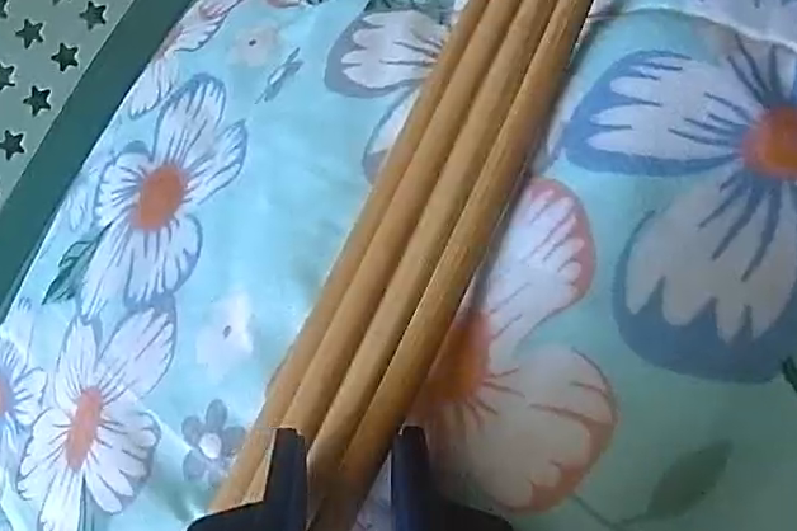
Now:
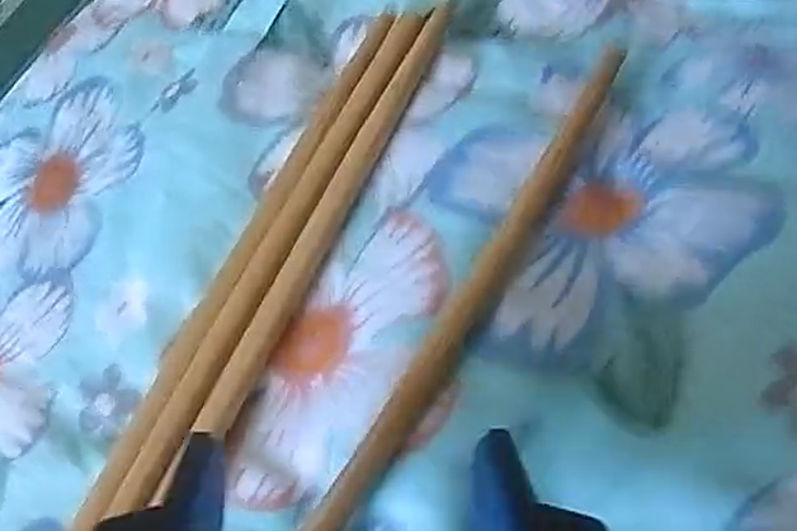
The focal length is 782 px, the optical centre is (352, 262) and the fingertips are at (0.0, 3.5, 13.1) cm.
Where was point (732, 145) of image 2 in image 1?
out of view
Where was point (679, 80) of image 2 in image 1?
out of view
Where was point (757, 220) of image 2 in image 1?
out of view
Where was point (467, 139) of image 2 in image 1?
[611, 74]
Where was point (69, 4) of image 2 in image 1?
[180, 7]
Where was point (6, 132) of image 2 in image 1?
[114, 150]
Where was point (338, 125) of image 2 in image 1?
[457, 81]
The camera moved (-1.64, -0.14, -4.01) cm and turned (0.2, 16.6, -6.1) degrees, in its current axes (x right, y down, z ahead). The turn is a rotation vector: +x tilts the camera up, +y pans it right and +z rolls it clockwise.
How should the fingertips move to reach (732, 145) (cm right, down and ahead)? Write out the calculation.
In image 1: out of view, so can't triangulate
Depth by eye ≈ 15.6 cm
Right of the camera ≈ 8.4 cm
Down from the camera ≈ -2.6 cm
Offset = (right, down, depth) - fingertips = (8.4, -2.6, 15.6) - (0.0, 3.5, 13.1) = (8.4, -6.1, 2.5) cm
Between the fingers? no
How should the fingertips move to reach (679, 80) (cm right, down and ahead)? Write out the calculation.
In image 1: out of view, so can't triangulate
Depth by eye ≈ 17.5 cm
Right of the camera ≈ 8.0 cm
Down from the camera ≈ -4.4 cm
Offset = (right, down, depth) - fingertips = (8.0, -4.4, 17.5) - (0.0, 3.5, 13.1) = (8.0, -7.9, 4.4) cm
Between the fingers? no
